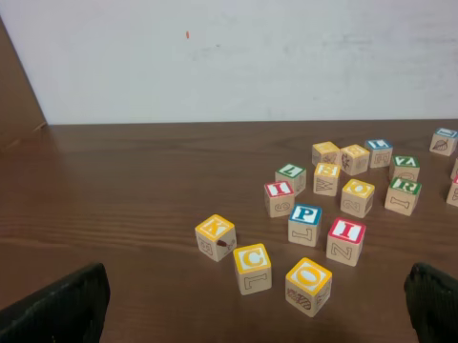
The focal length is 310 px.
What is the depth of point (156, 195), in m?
0.423
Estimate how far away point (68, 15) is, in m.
0.555
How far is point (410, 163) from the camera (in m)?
0.396
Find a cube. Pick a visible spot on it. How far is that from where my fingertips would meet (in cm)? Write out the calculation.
Where the fingertips would meet: pixel (251, 281), depth ~ 9.5 cm
Cube: pixel (310, 276), depth ~ 25.7 cm
Forward = object depth - fingertip depth = 25.7 - 9.5 = 16.2 cm
Right of the fingertips ~ 4.8 cm
Down from the fingertips ~ 5.4 cm
Total distance = sqrt(forward**2 + right**2 + down**2) = sqrt(16.2**2 + 4.8**2 + 5.4**2) = 17.7 cm
